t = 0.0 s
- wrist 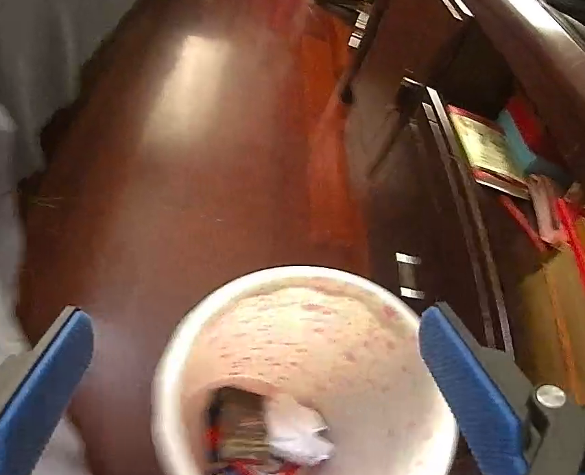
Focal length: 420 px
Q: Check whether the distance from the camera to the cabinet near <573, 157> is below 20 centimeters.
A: No
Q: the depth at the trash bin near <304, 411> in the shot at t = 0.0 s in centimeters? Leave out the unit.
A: 46.6
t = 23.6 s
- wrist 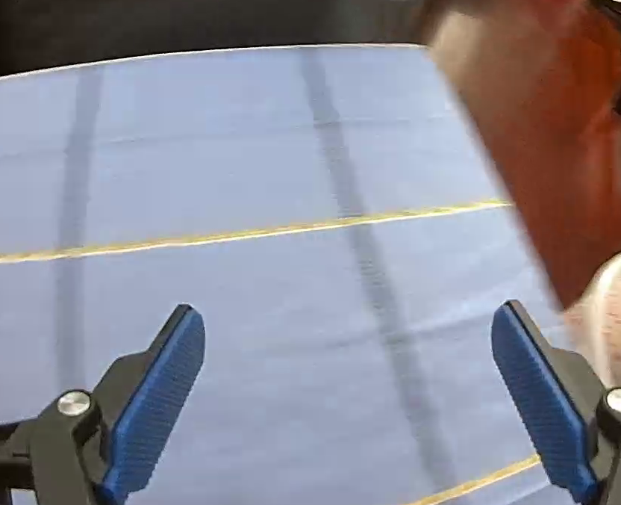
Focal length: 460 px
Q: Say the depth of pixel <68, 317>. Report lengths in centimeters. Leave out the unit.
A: 21.6
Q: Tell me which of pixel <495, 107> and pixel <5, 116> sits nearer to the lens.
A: pixel <5, 116>
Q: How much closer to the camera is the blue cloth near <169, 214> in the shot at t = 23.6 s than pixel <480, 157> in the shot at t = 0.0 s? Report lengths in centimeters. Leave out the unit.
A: 36.9
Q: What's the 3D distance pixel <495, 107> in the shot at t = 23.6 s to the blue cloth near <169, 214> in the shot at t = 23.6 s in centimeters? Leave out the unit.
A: 101.5
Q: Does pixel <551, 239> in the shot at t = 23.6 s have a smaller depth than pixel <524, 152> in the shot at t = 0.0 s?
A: No
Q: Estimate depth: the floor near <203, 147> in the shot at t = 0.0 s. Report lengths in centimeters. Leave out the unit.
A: 94.1
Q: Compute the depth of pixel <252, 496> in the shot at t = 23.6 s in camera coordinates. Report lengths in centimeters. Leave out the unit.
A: 19.0
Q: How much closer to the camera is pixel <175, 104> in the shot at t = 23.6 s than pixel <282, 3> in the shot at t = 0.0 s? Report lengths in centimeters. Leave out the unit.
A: 124.9
